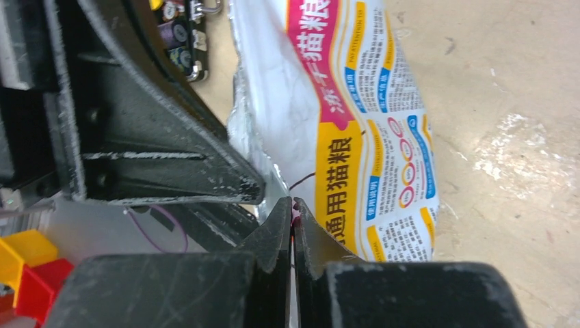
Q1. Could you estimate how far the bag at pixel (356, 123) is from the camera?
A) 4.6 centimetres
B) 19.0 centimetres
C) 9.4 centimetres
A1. B

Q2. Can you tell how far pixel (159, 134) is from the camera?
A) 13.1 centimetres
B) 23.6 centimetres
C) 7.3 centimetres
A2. A

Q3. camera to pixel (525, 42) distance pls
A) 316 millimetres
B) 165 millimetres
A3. A

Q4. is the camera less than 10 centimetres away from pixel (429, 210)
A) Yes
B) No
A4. B

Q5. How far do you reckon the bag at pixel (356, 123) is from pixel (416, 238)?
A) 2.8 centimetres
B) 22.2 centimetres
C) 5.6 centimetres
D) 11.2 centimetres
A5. D

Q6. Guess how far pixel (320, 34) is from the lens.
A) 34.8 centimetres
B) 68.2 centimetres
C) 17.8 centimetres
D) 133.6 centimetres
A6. C

